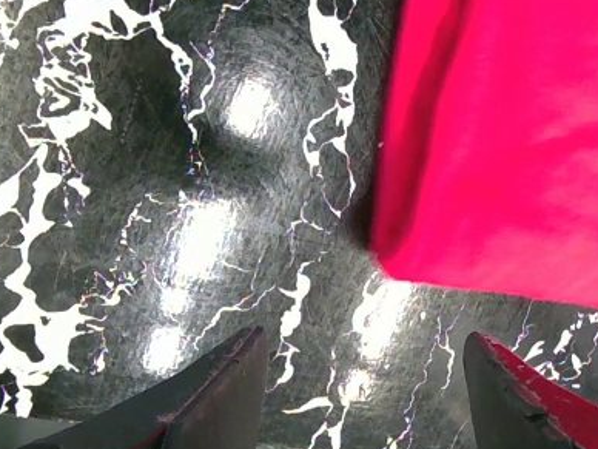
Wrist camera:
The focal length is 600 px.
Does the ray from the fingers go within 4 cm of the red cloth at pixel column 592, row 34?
No

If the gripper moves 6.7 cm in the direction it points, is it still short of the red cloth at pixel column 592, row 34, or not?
Yes

